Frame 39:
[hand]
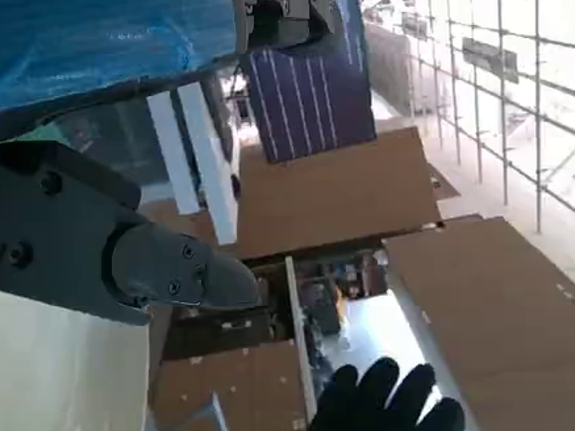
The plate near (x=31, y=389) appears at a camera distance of fourteen inches.
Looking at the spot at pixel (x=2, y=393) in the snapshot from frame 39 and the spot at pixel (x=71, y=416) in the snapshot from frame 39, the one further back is the spot at pixel (x=71, y=416) in the snapshot from frame 39.
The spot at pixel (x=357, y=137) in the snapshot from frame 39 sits sixty-two inches from the camera.
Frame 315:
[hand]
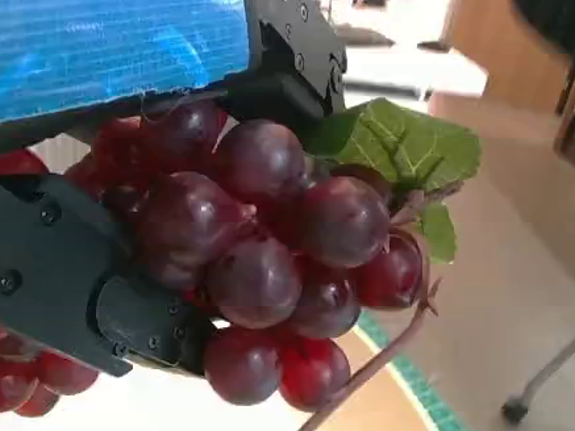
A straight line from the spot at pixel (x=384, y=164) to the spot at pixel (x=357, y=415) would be eight inches long.
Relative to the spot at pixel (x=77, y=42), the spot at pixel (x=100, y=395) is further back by nine inches.
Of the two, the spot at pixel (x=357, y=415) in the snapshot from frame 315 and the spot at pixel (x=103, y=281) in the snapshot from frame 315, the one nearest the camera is the spot at pixel (x=103, y=281) in the snapshot from frame 315.
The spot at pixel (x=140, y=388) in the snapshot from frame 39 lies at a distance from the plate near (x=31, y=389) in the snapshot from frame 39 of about four inches.
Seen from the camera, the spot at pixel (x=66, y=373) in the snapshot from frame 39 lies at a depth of sixteen inches.
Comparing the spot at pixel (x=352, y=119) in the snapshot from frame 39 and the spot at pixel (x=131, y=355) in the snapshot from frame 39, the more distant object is the spot at pixel (x=352, y=119) in the snapshot from frame 39.
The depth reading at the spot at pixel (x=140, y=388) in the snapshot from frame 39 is eighteen inches.
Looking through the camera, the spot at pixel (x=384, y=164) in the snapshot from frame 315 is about five inches away.
